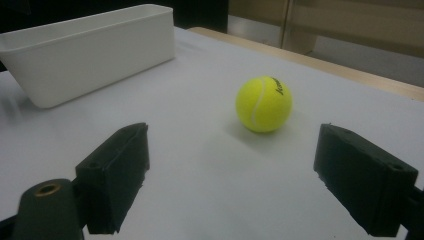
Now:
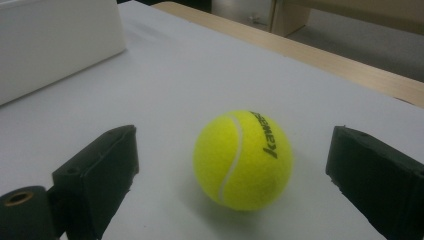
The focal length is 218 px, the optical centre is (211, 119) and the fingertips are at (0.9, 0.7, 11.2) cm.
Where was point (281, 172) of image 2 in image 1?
[285, 103]
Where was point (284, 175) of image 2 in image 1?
[287, 105]
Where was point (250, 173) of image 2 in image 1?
[268, 100]
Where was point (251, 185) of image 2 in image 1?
[269, 109]
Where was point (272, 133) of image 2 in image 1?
[280, 84]
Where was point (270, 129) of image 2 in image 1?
[279, 82]
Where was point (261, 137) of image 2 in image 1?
[274, 84]
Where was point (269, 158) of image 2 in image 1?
[278, 94]
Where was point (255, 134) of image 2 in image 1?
[271, 83]
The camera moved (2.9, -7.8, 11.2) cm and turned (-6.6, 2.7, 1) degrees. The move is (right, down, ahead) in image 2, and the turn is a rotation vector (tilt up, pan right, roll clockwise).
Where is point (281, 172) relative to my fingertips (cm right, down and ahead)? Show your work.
In image 1: (285, 103)
Lens distortion: small
Corrected for the turn = (285, 103) rotated by (6.6, -2.7, -1) degrees = (274, 77)
Parallax in y = 77 - 172 = -95 px
Pixels from centre = 77 - 119 = -42 px
Depth = (focal length × move down - pixels from centre × move ahead) / parallax = (218 × (-7.8) - (-42) × 11.2) / (-95) = (-1700.4 - (-470.4)) / (-95) = -1230 / (-95) = 12.9 cm
Right of the camera = (x - centre x) × depth / focal length = (281 - 211) × 12.9 / 218 = 4.1 cm
Down from the camera = (y - centre y) × depth / focal length = (172 - 119) × 12.9 / 218 = 3.1 cm
From the fingertips = (right, down, depth) - fingertips = (4.1, 3.1, 12.9) - (0.9, 0.7, 11.2) = (3.2, 2.4, 1.7) cm
Is that point where the fingertips would close? no
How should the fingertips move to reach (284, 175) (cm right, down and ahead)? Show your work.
In image 1: (287, 105)
Lens distortion: small
Corrected for the turn = (287, 105) rotated by (6.6, -2.7, -1) degrees = (276, 79)
Parallax in y = 79 - 175 = -96 px
Pixels from centre = 79 - 119 = -40 px
Depth = (focal length × move down - pixels from centre × move ahead) / parallax = (218 × (-7.8) - (-40) × 11.2) / (-96) = (-1700.4 - (-448)) / (-96) = -1252.4 / (-96) = 13.0 cm
Right of the camera = (x - centre x) × depth / focal length = (284 - 211) × 13.0 / 218 = 4.4 cm
Down from the camera = (y - centre y) × depth / focal length = (175 - 119) × 13.0 / 218 = 3.3 cm
From the fingertips = (right, down, depth) - fingertips = (4.4, 3.3, 13.0) - (0.9, 0.7, 11.2) = (3.5, 2.6, 1.8) cm
Is that point where the fingertips would close? no
